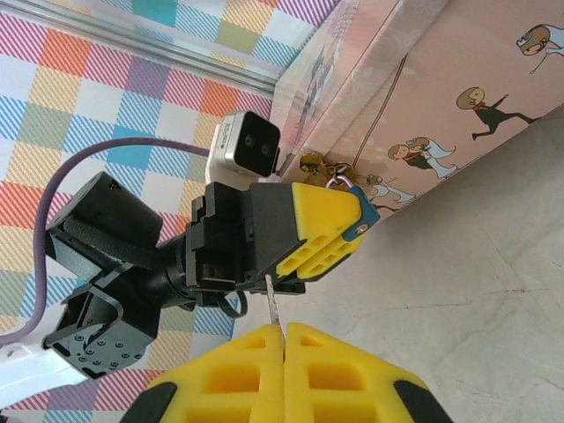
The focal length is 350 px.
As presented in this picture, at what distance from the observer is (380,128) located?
180 mm

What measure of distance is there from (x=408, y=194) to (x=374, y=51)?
0.105 metres

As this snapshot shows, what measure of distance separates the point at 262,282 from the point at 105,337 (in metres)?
0.148

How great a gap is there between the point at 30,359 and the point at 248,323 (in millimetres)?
429

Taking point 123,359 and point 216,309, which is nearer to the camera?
point 123,359

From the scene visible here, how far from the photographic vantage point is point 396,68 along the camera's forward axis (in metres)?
0.148

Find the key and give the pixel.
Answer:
(271, 304)

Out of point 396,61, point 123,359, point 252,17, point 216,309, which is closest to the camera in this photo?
point 396,61

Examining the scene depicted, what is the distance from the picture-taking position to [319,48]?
596 mm

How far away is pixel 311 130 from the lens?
196 mm

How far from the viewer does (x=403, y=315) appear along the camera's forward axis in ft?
0.926

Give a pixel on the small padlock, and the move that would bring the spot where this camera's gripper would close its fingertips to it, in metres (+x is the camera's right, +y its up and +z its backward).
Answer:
[367, 214], offset (0.049, 0.034, -0.102)

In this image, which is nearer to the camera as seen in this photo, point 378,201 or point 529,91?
point 529,91

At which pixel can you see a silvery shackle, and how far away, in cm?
(339, 182), 21.6 cm

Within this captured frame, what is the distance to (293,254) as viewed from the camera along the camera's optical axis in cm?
19.6

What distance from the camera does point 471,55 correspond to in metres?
0.137

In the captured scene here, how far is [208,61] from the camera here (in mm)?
841

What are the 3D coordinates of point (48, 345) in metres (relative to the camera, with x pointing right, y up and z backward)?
(-0.182, -0.105, -0.271)

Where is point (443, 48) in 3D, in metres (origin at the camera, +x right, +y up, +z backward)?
(0.066, 0.066, -0.137)

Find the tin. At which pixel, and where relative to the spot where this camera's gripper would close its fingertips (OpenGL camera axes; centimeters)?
[425,113], offset (6.9, 8.3, -7.3)

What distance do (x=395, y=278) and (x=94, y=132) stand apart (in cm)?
72.6
